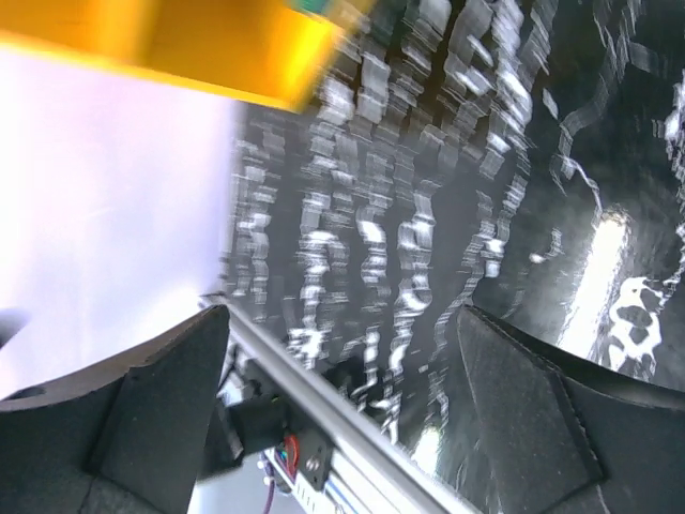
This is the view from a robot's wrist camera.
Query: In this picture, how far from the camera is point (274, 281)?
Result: 535 mm
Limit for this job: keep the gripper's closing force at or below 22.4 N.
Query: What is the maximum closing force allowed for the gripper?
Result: 22.4 N
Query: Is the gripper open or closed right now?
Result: The gripper is open, with a wide gap between its two dark fingers.
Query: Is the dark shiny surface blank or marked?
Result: Marked with white writing or drawings
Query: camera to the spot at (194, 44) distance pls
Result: 424 mm
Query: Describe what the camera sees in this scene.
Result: Two dark gripper fingers reach in from the bottom of a blurry, tilted view. Behind them is a dark, shiny surface covered in white writing or drawings, with a bright white area on the left and part of a yellow object at the top. A pale metal bar and some colored wires are visible near the bottom.
